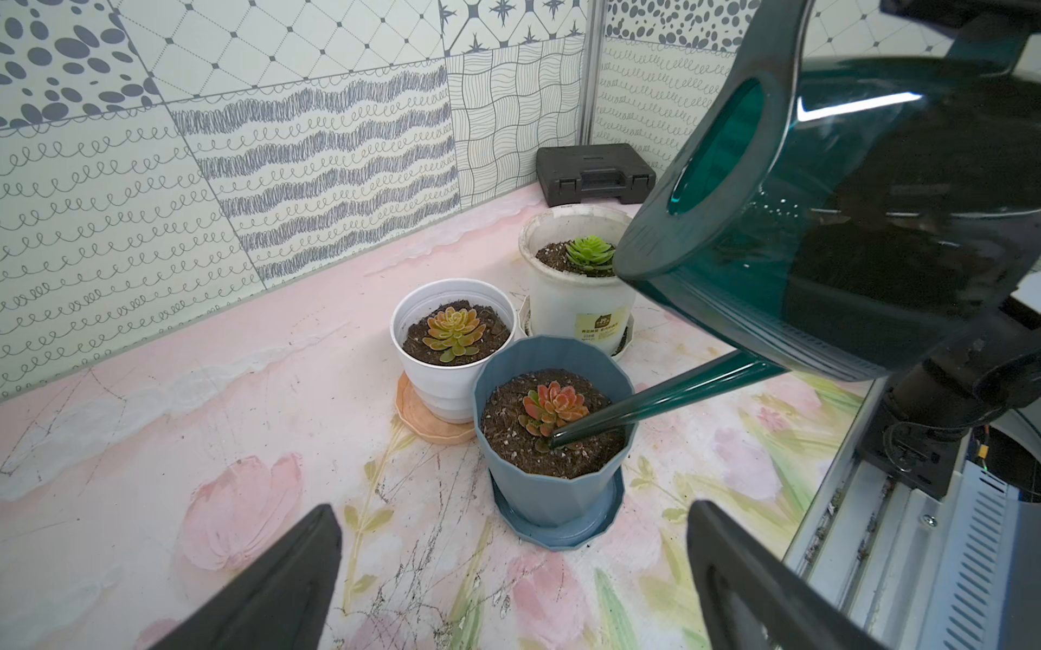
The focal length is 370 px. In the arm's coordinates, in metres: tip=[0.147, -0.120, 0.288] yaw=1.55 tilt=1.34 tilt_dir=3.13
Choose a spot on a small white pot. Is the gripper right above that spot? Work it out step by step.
Small white pot: pixel (442, 384)
Going straight down, the gripper lands: below the picture
Offset right in the picture: about -0.075 m
Offset up in the picture: about 0.188 m
Picture right, in the arm's axes = (cos(yaw), sin(yaw)) = (cos(1.55), sin(1.55)) = (0.021, 1.000)
Picture up, in the arm's axes = (-sin(yaw), cos(yaw)) = (-1.000, 0.021)
Move = offset right * picture right + offset up * picture up = -0.075 * (0.021, 1.000) + 0.188 * (-1.000, 0.021) = (-0.190, -0.071) m
Goal = tip + move = (0.147, -0.120) + (-0.190, -0.071) = (-0.043, -0.191) m
Distance to move = sqrt((-0.190)^2 + (-0.071)^2) = 0.203 m
Lined up (within 0.02 m)? 0.203 >= 0.02, so no
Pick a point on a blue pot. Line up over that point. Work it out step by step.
Blue pot: pixel (551, 499)
Going straight down, the gripper lands: below the picture
Offset right in the picture: about 0.020 m
Offset up in the picture: about 0.087 m
Picture right, in the arm's axes = (cos(yaw), sin(yaw)) = (cos(1.55), sin(1.55)) = (0.021, 1.000)
Picture up, in the arm's axes = (-sin(yaw), cos(yaw)) = (-1.000, 0.021)
Move = offset right * picture right + offset up * picture up = 0.020 * (0.021, 1.000) + 0.087 * (-1.000, 0.021) = (-0.087, 0.022) m
Goal = tip + move = (0.147, -0.120) + (-0.087, 0.022) = (0.060, -0.098) m
Distance to move = sqrt((-0.087)^2 + 0.022^2) = 0.090 m
Already lined up (within 0.02 m)? 0.090 >= 0.02, so no
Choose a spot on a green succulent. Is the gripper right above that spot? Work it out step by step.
Green succulent: pixel (591, 253)
Going straight down, the gripper lands: below the picture
Offset right in the picture: about 0.092 m
Offset up in the picture: about 0.352 m
Picture right, in the arm's axes = (cos(yaw), sin(yaw)) = (cos(1.55), sin(1.55)) = (0.021, 1.000)
Picture up, in the arm's axes = (-sin(yaw), cos(yaw)) = (-1.000, 0.021)
Move = offset right * picture right + offset up * picture up = 0.092 * (0.021, 1.000) + 0.352 * (-1.000, 0.021) = (-0.350, 0.099) m
Goal = tip + move = (0.147, -0.120) + (-0.350, 0.099) = (-0.203, -0.021) m
Distance to move = sqrt((-0.350)^2 + 0.099^2) = 0.364 m
Lined up (within 0.02 m)? 0.364 >= 0.02, so no
